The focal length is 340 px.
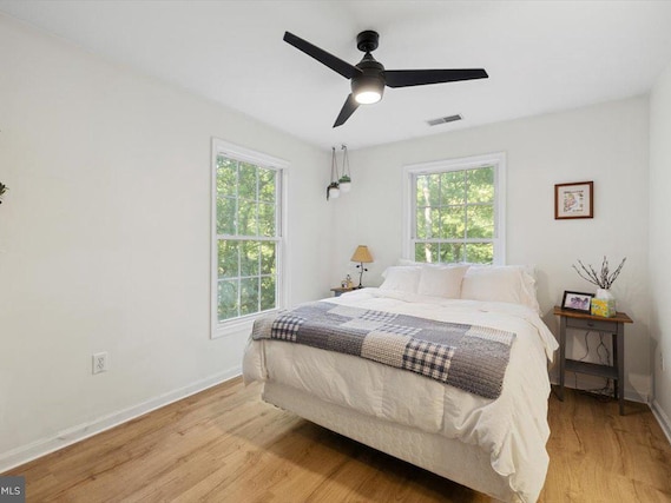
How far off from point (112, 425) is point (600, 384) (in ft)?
12.7

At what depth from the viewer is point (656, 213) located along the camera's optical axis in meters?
2.72

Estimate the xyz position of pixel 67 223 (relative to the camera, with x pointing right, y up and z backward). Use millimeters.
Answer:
(-1678, 177, -2082)

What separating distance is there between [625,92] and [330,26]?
2526 mm

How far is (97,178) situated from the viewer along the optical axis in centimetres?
222

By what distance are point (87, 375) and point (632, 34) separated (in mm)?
3972

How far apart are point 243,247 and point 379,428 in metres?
2.21

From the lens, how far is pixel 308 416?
2.12 metres

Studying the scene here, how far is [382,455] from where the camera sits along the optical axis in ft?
6.74

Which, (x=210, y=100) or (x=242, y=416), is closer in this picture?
(x=242, y=416)

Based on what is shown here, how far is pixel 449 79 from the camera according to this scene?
201 centimetres

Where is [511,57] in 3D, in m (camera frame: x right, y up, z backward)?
(1.16, 1.29, -2.33)

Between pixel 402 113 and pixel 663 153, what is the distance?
6.33 feet

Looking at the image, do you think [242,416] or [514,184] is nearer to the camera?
[242,416]

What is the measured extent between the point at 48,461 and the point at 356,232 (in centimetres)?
346

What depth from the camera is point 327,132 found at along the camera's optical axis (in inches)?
149

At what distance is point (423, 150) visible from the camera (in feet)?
12.9

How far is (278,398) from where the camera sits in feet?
7.43

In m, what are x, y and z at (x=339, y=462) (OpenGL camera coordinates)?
(0.02, -1.20, -1.97)

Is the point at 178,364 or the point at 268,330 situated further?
the point at 178,364

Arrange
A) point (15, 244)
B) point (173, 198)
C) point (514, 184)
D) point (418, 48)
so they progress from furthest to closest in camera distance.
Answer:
point (514, 184)
point (173, 198)
point (418, 48)
point (15, 244)

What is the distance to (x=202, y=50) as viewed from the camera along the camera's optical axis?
220 centimetres

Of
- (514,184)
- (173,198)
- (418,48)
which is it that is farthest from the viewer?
(514,184)
